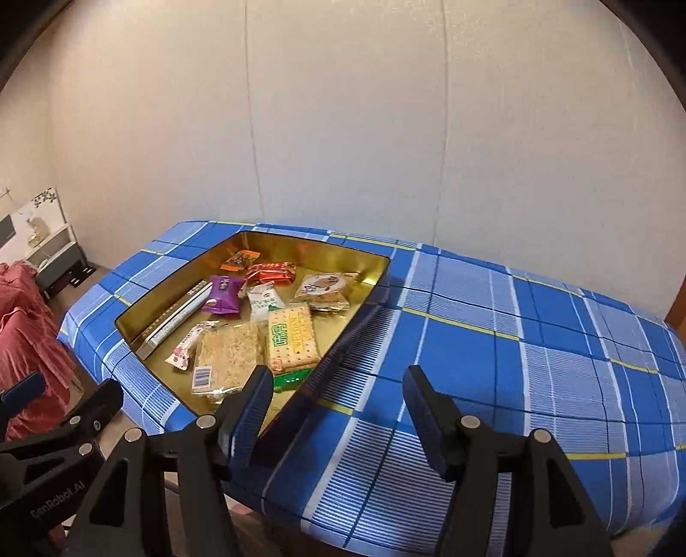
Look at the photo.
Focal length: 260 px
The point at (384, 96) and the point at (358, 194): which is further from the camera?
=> The point at (358, 194).
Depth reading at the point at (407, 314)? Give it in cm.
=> 32.5cm.
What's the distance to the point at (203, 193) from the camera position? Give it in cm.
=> 61.3cm.
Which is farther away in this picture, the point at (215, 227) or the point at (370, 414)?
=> The point at (215, 227).
